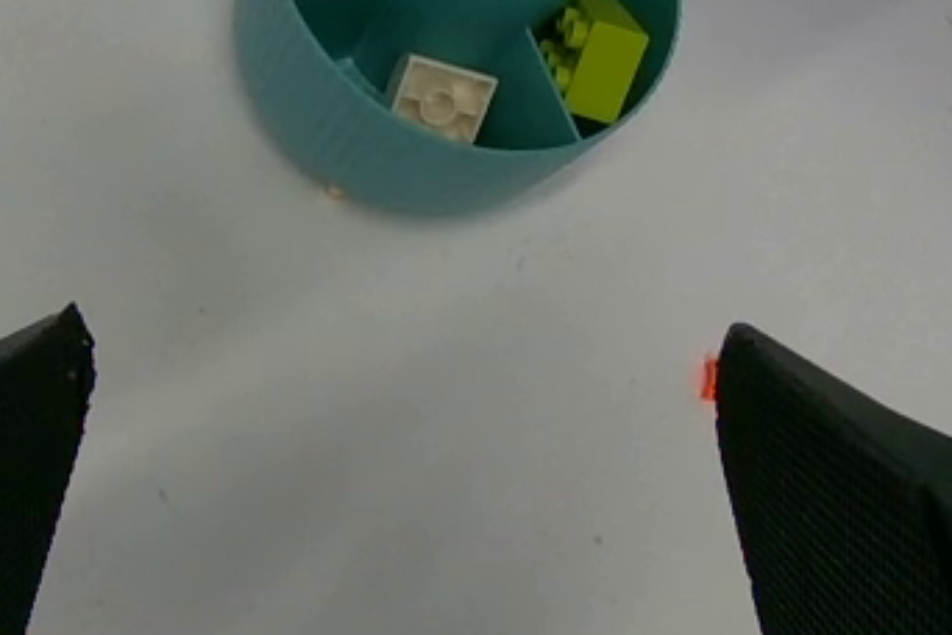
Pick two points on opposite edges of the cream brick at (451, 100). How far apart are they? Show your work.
Physical size ≈ 3.1 cm
Opposite edges: (399, 83), (486, 112)
Size in pixels = sqrt((486 - 399)^2 + (112 - 83)^2) = 92 px
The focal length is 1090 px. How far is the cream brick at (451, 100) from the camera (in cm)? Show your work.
Distance from the camera = focal length * physical size / size in pixels = 1090 * 3.1 / 92 = 36.7 cm
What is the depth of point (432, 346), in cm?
41.0
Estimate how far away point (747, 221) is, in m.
0.48
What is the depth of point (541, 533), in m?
0.40
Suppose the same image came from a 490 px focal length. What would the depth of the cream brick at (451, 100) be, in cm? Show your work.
Distance from the camera = focal length * physical size / size in pixels = 490 * 3.1 / 92 = 16.5 cm
